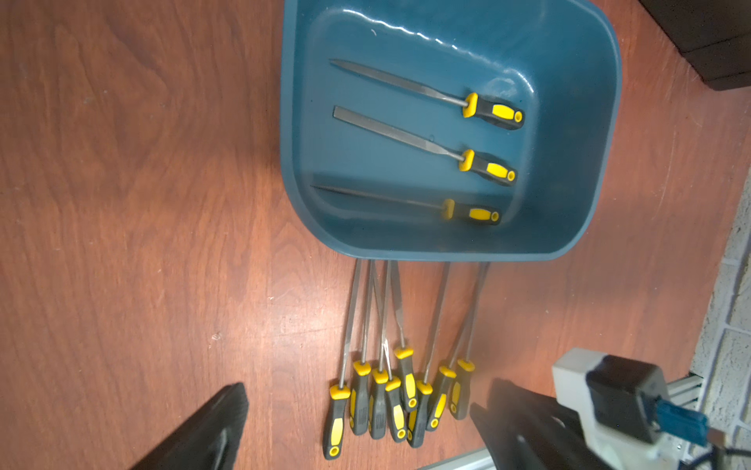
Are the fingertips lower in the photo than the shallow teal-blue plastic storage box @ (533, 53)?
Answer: yes
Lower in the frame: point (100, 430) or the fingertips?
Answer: point (100, 430)
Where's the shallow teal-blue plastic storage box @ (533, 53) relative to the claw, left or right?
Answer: right
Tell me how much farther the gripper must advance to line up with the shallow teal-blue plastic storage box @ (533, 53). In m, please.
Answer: 0.197
